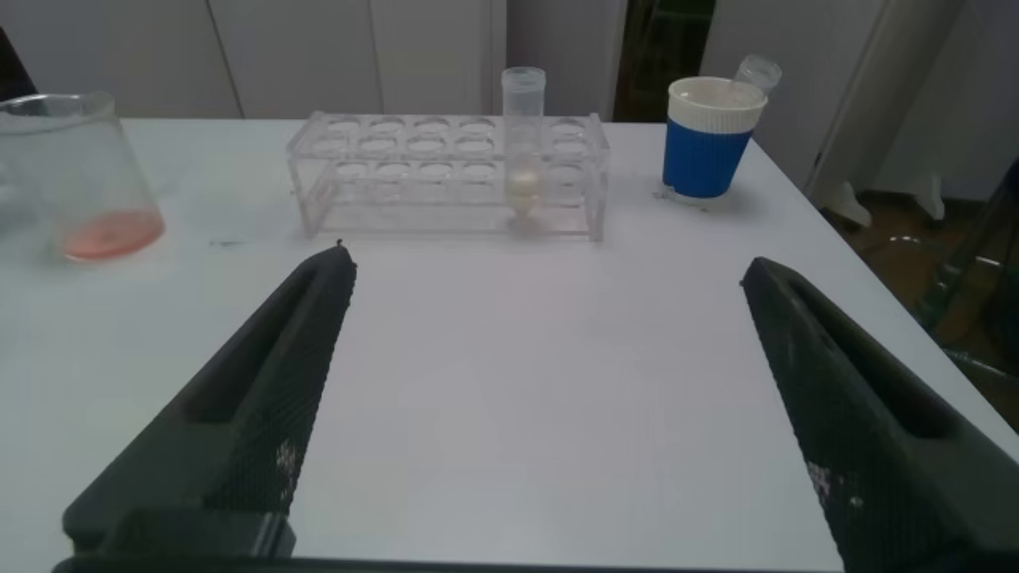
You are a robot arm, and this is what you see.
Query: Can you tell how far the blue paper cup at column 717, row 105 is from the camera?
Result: 43.6 cm or so.
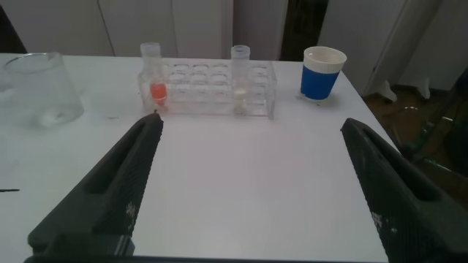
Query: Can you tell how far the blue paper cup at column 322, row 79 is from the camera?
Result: 44.3 cm or so.
